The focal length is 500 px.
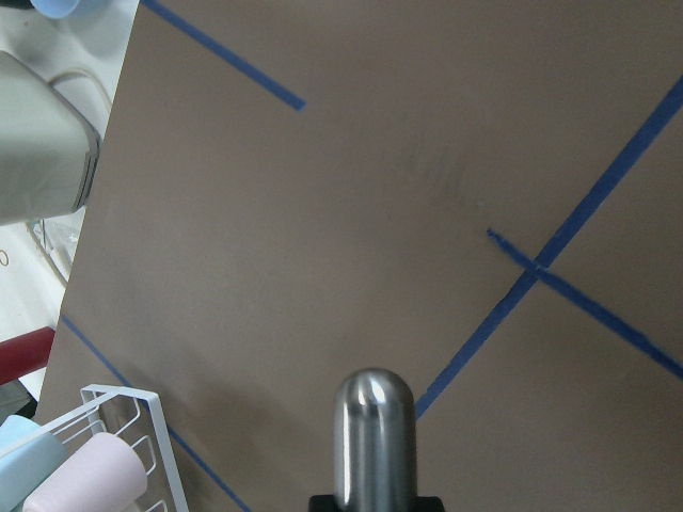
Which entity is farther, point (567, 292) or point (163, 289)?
point (163, 289)

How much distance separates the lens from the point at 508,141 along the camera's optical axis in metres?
0.312

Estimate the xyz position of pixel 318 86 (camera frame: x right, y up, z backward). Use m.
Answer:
(-0.017, 0.128, -0.370)

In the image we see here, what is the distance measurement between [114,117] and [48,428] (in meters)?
0.345

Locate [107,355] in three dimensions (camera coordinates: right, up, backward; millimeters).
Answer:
(-277, -115, -586)

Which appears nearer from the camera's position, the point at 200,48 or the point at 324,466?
the point at 200,48

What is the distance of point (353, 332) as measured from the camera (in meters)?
0.404

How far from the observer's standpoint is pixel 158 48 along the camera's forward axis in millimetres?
439

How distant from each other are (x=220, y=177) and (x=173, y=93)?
0.087 m

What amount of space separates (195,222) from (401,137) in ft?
0.722

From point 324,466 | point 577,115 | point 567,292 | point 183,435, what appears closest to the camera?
point 577,115

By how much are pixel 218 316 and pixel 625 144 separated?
363 millimetres

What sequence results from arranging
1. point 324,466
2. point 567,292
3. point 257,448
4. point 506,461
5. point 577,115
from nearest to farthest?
1. point 577,115
2. point 567,292
3. point 506,461
4. point 324,466
5. point 257,448

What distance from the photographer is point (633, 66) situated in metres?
0.272

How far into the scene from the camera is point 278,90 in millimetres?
389

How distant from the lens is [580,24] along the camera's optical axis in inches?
11.00

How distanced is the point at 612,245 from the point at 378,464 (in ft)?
0.777

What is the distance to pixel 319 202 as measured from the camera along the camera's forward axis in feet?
1.287

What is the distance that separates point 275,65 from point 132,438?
18.33 inches

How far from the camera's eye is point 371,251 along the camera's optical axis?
1.243 feet

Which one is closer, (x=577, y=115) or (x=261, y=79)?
(x=577, y=115)

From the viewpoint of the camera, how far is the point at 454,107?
1.065 ft

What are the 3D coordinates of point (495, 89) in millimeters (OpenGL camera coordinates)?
(96, 106, -310)
